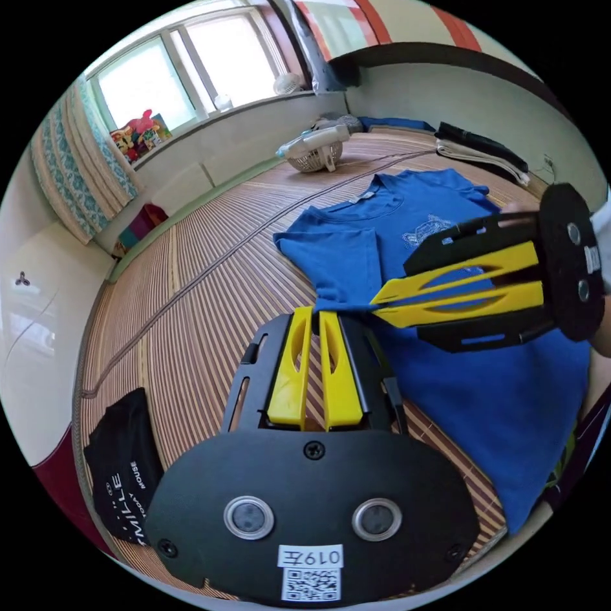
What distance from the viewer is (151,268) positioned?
0.85 metres

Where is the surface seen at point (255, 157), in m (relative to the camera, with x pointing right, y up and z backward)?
(-0.578, 1.707, -1.661)

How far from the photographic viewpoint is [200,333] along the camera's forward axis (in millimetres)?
439

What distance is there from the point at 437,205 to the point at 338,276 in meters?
0.48

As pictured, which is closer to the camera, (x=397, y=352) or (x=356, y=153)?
(x=397, y=352)

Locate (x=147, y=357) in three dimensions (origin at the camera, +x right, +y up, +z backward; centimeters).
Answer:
(-53.4, -17.0, -46.3)

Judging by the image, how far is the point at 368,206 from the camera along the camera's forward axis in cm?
53.0

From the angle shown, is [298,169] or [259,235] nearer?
[259,235]

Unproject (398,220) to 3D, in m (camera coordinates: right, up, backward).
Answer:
(0.267, 0.246, -0.454)

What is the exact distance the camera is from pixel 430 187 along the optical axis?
0.54m

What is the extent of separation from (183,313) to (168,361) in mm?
161

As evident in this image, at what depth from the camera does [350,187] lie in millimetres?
675

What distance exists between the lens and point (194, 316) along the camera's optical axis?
488mm

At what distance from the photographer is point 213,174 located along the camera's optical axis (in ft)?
5.08

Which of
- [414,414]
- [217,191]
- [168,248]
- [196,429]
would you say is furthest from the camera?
[217,191]

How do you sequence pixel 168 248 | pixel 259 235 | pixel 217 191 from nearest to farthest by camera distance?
pixel 259 235, pixel 168 248, pixel 217 191

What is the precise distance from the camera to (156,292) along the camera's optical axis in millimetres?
667

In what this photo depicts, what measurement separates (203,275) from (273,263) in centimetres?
30.4

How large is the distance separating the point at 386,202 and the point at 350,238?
250mm

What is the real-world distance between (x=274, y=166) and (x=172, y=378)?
1800 millimetres

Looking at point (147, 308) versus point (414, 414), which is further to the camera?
point (147, 308)

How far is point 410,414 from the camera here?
0.21 metres

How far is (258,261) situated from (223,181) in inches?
73.11
